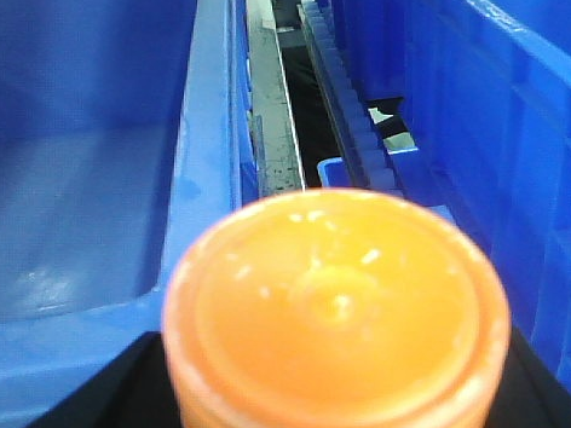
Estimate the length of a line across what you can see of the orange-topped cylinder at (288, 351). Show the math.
Actual size: about 4.6 cm
Edge pixels: (165, 351), (507, 351)
Apparent size = 507 - 165 = 342 px
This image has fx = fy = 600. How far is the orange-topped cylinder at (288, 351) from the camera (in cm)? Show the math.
Distance = focal length * actual size / apparent size = 600 * 4.6 / 342 = 8.1 cm
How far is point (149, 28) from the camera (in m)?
0.52
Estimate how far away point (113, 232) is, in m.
0.45
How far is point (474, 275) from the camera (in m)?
0.09
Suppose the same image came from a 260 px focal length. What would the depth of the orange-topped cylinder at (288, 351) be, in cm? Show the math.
Distance = focal length * actual size / apparent size = 260 * 4.6 / 342 = 3.5 cm
